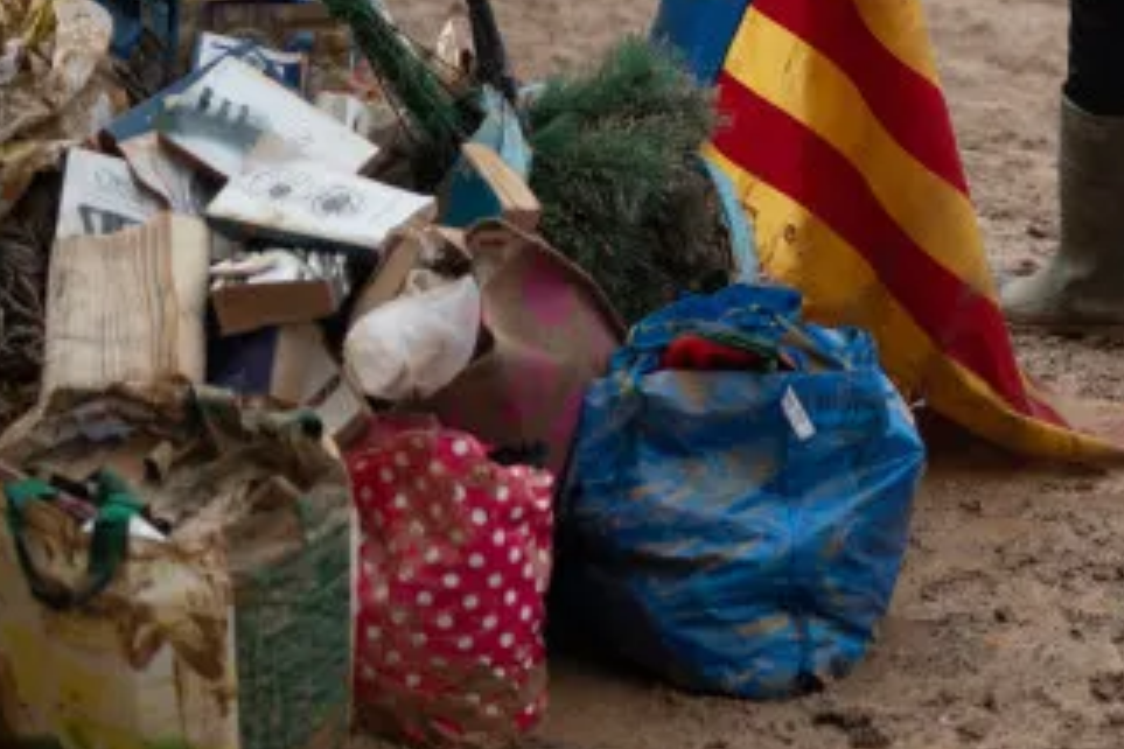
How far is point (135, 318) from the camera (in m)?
4.512
